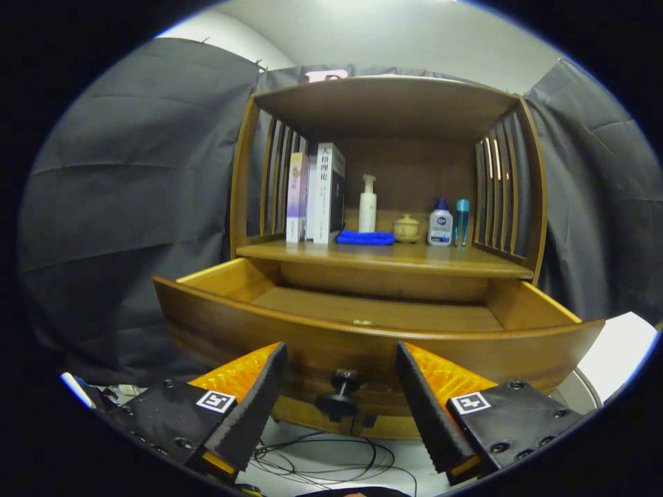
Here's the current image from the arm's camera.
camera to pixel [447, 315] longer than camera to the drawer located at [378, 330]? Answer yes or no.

yes

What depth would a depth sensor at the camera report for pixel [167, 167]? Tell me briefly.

That's 678 millimetres.

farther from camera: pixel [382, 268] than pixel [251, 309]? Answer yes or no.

yes

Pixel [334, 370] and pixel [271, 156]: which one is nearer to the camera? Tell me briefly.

The closer one is pixel [334, 370].

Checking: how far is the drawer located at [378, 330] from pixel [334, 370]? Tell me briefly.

Roughly 57 millimetres in a straight line.

